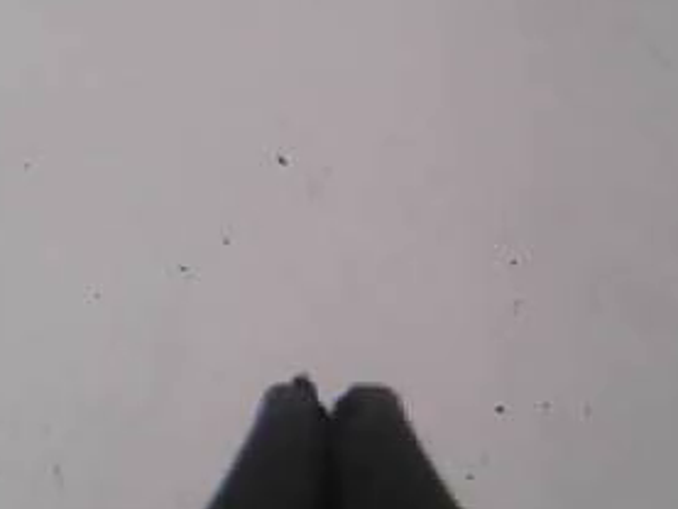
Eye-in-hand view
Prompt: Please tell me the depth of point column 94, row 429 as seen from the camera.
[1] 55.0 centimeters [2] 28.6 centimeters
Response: [2] 28.6 centimeters

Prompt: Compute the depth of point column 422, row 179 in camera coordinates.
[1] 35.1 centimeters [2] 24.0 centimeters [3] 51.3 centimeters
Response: [1] 35.1 centimeters

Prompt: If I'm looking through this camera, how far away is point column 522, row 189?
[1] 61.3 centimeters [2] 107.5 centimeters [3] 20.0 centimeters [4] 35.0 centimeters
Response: [4] 35.0 centimeters

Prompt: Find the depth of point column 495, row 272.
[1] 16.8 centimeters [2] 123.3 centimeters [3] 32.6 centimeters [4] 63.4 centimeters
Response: [3] 32.6 centimeters

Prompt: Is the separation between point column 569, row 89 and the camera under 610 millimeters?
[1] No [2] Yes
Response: [2] Yes

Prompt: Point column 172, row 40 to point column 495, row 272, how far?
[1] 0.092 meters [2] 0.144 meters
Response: [2] 0.144 meters

